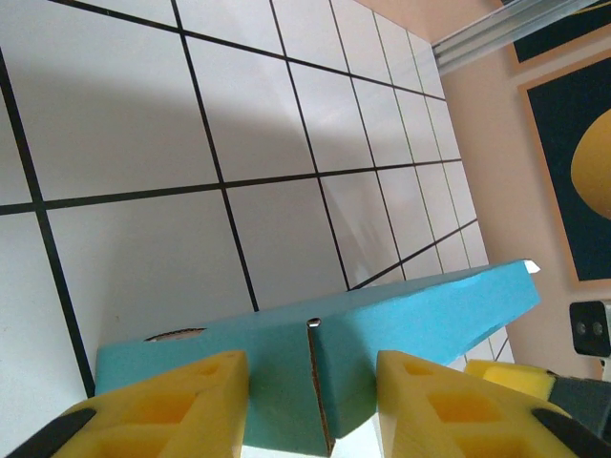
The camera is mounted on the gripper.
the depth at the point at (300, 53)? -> 12.8 inches
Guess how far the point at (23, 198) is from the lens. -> 6.1 inches
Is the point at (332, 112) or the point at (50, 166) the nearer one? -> the point at (50, 166)
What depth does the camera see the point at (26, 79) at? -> 6.5 inches
